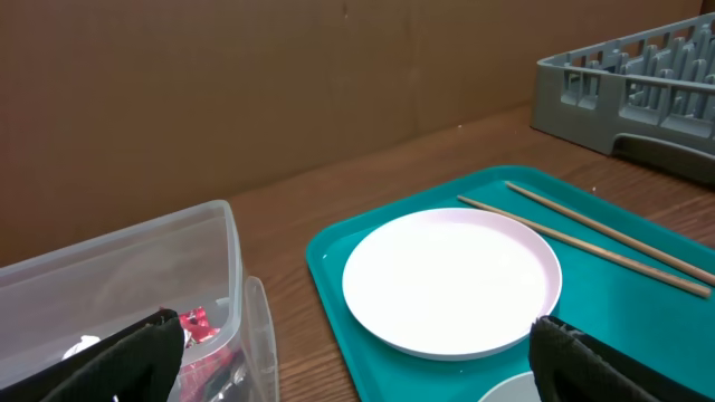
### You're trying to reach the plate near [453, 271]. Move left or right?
right

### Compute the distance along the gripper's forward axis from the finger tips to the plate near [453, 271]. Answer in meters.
0.206 metres

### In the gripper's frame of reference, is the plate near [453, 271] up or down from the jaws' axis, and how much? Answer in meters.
down: 0.136 metres

